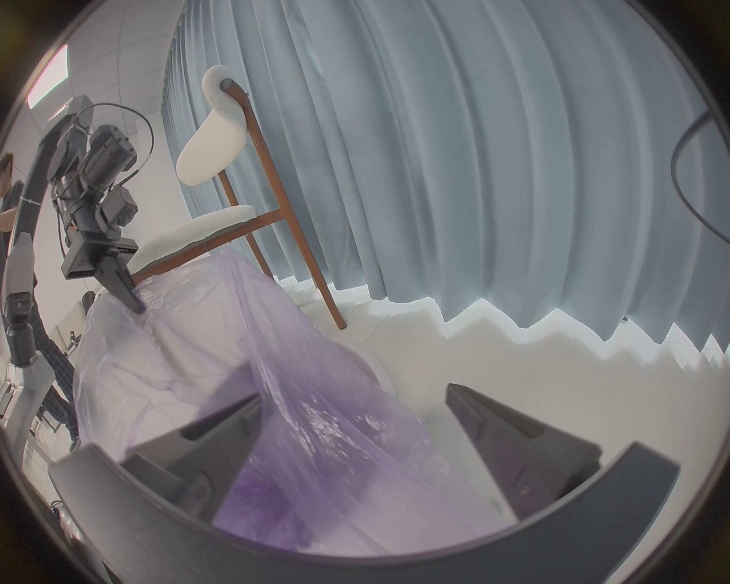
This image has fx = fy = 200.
1. does the spot at pixel 413,130 sit closer to the lens than the spot at pixel 454,333 does
(yes/no)
Yes
2. How far away from the viewer does the spot at pixel 228,235 sit? Measure in centimeters. Answer in a sentence.
Along the camera's viewing axis, the spot at pixel 228,235 is 39.7 cm out.
3. In terms of depth, which comes first from the camera: the spot at pixel 316,273 or the spot at pixel 524,293? Answer in a sentence.
Depth-wise, of the spot at pixel 316,273 and the spot at pixel 524,293, the nearer is the spot at pixel 524,293.
4. Next, the distance between the spot at pixel 413,130 and the spot at pixel 454,333. Measure in centimeters. Answer in a sentence.
In the real scene, the spot at pixel 413,130 and the spot at pixel 454,333 are separated by 46.7 cm, point to point.
5. is the camera less than 10 cm away from the spot at pixel 522,183
(yes/no)
No
